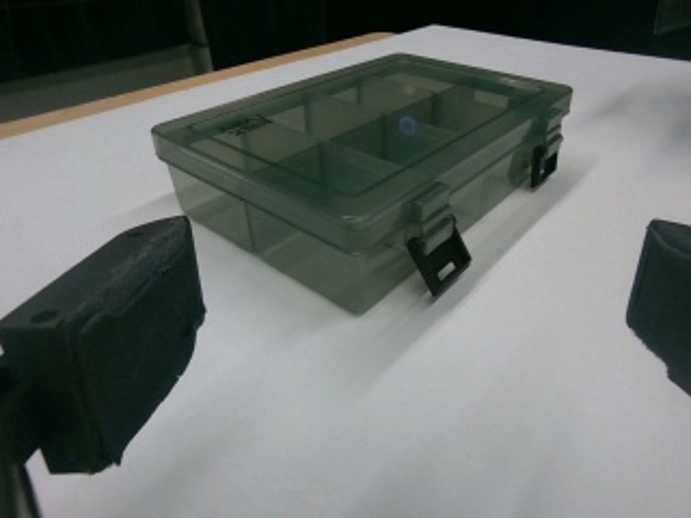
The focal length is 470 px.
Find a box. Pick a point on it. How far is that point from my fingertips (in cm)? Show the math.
Where the fingertips would meet: pixel (402, 238), depth ≈ 10.8 cm
Box: pixel (357, 162), depth ≈ 21.1 cm
Forward = object depth − fingertip depth = 21.1 − 10.8 = 10.3 cm
Right of the fingertips ≈ -1.6 cm
Down from the fingertips ≈ -3.9 cm
Total distance = √(forward² + right² + down²) = √(10.3² + (-1.6)² + (-3.9)²) = 11.1 cm
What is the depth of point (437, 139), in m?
0.236
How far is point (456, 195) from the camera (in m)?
0.205
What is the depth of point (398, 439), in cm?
14.3
